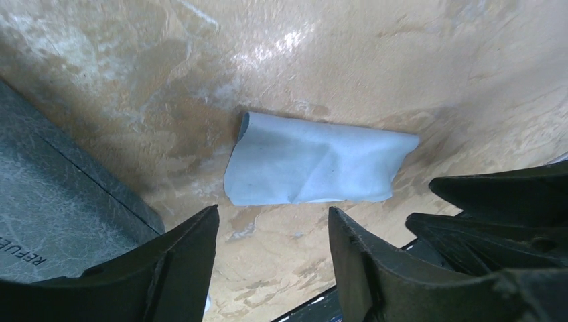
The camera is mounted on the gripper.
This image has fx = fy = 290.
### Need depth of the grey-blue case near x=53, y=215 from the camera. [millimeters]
107 mm

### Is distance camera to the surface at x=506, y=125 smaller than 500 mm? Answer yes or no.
yes

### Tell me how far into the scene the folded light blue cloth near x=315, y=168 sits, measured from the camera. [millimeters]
182 mm

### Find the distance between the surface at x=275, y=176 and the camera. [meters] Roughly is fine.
0.18 m

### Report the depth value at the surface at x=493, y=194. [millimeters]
203 mm

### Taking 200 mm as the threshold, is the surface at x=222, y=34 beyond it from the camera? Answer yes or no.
no

